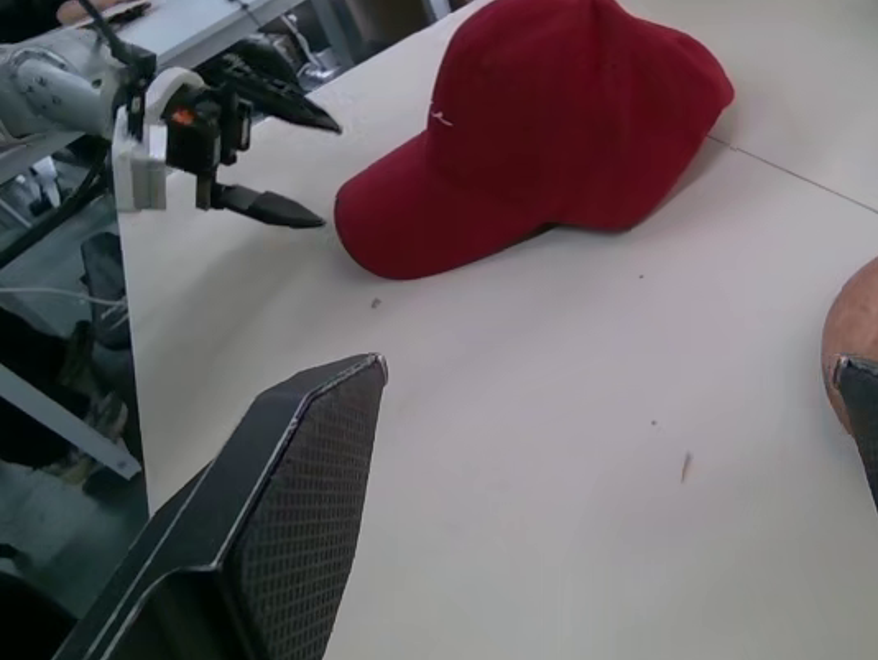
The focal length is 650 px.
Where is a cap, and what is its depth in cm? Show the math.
Pixel: (571, 111)
Edges: (446, 270), (632, 17)
Apparent size = √((632 - 446)² + (270 - 17)²) = 314 px
True size ≈ 18.1 cm
Distance = focal length · true size / apparent size = 650 · 18.1 / 314 = 37.5 cm
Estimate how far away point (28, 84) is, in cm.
42.1
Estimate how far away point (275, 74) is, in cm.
49.8
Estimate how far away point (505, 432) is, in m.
0.31
